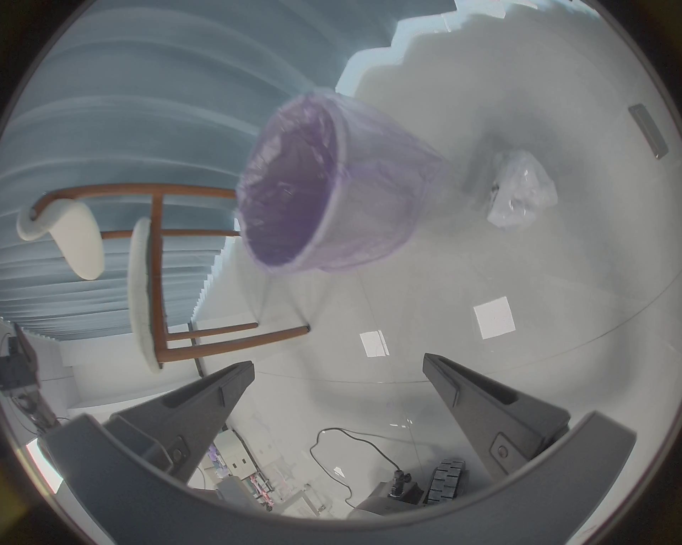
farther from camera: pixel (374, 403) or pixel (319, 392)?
Pixel (319, 392) is further away.

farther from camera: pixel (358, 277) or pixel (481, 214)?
Pixel (358, 277) is further away.

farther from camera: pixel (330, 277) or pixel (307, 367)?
Pixel (307, 367) is further away.

